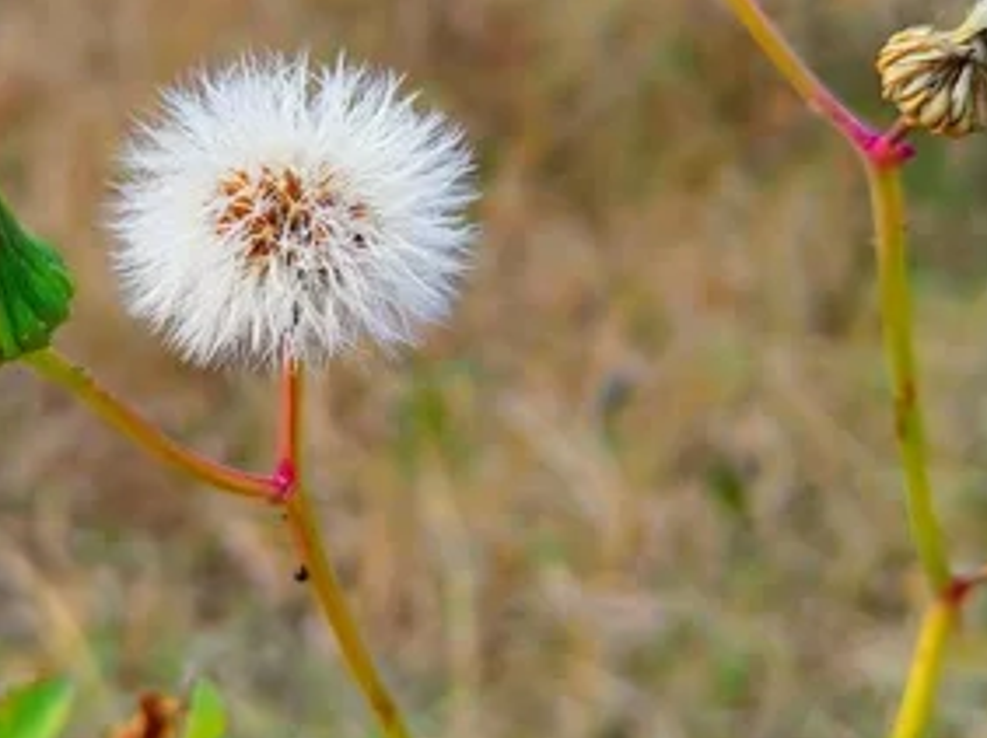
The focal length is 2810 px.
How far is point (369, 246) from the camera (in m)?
0.18
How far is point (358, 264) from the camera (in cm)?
18.1
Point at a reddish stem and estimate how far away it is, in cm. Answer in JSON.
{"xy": [288, 428], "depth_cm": 17.2}
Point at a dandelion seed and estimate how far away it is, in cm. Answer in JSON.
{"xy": [292, 215], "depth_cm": 18.4}
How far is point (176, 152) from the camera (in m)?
0.19
